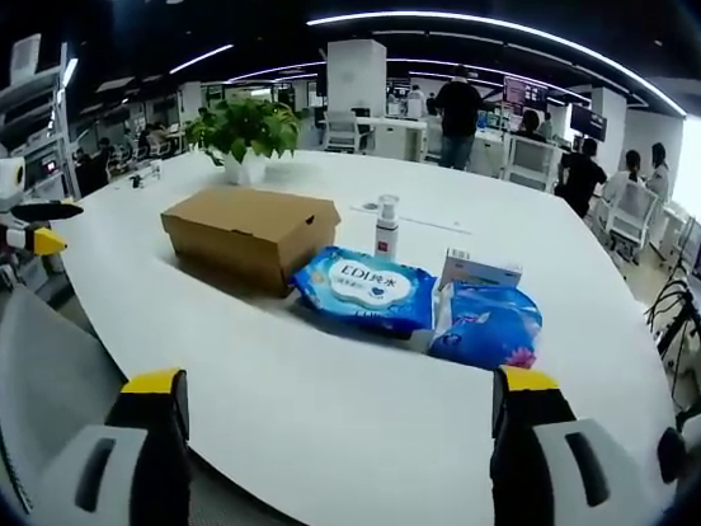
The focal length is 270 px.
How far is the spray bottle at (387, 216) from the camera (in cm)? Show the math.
True size ~ 9.1 cm
Edge pixels: (384, 256), (389, 194)
Size in pixels = sqrt((389 - 384)**2 + (256 - 194)**2) = 62 px
Depth = focal length * true size / size in pixels = 270 * 9.1 / 62 = 39.6 cm
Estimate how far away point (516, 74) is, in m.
4.069
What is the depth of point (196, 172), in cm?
107.0
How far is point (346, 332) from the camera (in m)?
0.317
